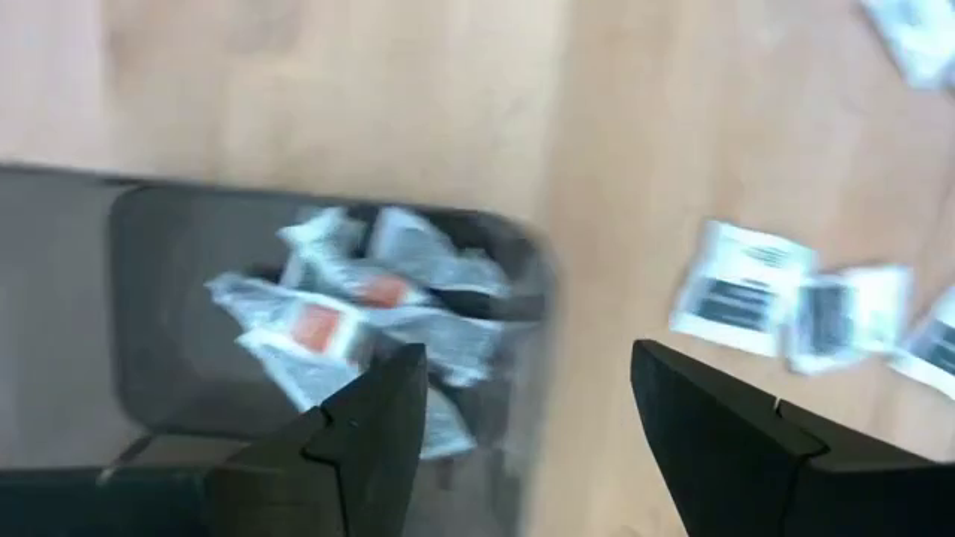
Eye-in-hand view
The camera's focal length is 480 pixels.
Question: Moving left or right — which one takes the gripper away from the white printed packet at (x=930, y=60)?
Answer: Left.

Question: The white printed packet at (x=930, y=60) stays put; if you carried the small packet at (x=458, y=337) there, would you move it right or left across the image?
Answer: Right.

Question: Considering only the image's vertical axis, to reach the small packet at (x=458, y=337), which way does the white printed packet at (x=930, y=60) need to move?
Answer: Down.

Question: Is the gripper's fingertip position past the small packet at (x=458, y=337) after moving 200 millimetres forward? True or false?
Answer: True.

